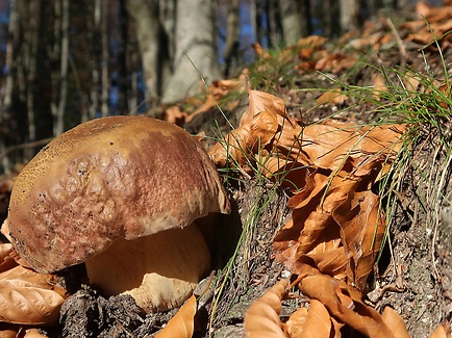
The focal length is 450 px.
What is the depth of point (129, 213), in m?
0.249
